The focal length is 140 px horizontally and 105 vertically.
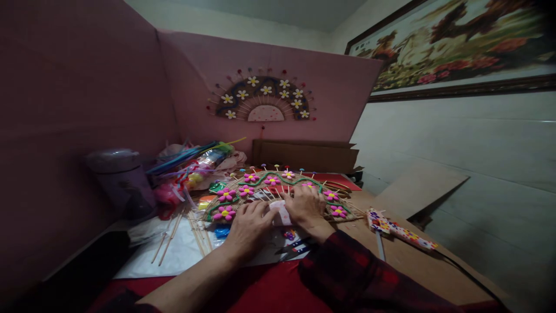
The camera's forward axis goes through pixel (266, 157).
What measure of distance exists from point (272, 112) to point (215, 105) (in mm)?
219

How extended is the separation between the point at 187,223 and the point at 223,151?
1.000 feet

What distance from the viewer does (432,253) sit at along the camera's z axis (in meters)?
0.286

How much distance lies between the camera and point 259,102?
0.518m

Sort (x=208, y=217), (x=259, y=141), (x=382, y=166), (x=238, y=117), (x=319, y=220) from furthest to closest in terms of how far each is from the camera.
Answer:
(x=382, y=166), (x=259, y=141), (x=238, y=117), (x=208, y=217), (x=319, y=220)

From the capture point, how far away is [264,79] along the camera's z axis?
47.8 cm

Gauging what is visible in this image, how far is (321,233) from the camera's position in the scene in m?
0.252

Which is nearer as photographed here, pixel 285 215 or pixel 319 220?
pixel 319 220

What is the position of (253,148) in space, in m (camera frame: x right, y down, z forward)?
(-0.061, -0.054, 0.621)

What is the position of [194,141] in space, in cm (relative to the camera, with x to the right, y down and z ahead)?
(-29.7, -8.6, 55.8)

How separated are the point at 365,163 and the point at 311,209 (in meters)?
1.671

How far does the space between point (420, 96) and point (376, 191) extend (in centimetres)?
117.8

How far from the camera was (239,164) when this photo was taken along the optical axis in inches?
23.27

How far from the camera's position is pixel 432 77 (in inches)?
39.65

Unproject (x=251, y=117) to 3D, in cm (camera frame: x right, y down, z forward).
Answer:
(-6.1, -21.1, 53.8)

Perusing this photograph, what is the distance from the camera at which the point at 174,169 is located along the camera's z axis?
1.288 ft

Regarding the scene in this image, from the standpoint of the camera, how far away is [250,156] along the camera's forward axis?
0.638 metres

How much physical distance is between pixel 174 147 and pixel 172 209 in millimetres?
262

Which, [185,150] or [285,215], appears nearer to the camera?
[285,215]

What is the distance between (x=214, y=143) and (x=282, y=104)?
0.336 metres

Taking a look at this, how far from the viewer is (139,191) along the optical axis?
28.9 centimetres

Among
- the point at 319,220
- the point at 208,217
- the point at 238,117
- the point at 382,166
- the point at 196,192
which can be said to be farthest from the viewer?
the point at 382,166

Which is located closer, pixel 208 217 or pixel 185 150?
pixel 208 217
